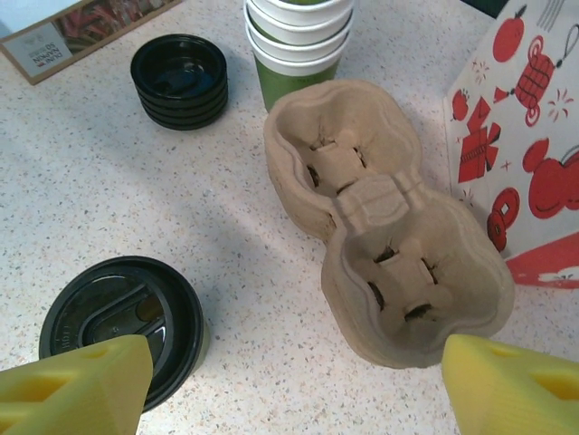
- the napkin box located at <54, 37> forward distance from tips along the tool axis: 34.8 cm.
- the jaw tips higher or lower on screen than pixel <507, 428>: Higher.
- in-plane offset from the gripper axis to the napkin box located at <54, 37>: Left 25.2 cm, up 8.2 cm.
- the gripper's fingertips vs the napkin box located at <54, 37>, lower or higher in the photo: Lower.
